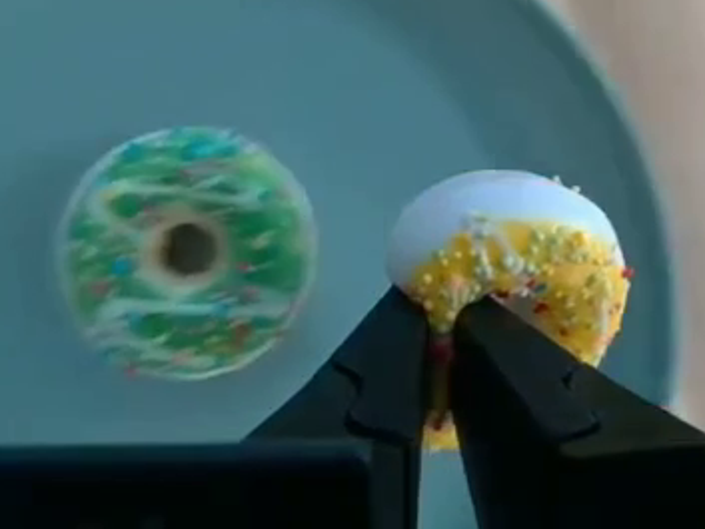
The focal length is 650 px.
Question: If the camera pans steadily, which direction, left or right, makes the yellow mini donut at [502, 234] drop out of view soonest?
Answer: left

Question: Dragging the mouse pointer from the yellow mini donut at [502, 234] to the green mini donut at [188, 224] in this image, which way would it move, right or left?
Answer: left

